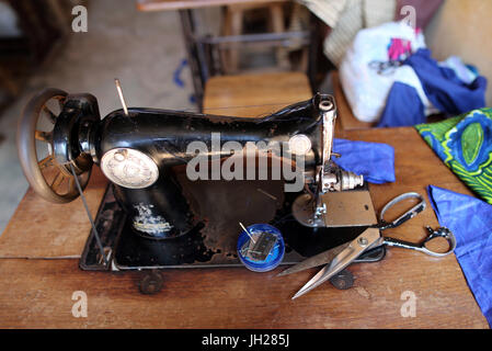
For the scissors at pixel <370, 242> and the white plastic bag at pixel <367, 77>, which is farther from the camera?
the white plastic bag
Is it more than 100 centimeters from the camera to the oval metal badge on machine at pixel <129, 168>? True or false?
false
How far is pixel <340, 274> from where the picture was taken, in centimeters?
68 centimeters
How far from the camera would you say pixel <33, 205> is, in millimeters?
800 millimeters
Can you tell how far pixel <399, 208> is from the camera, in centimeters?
75 centimeters
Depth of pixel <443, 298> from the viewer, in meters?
0.65 meters
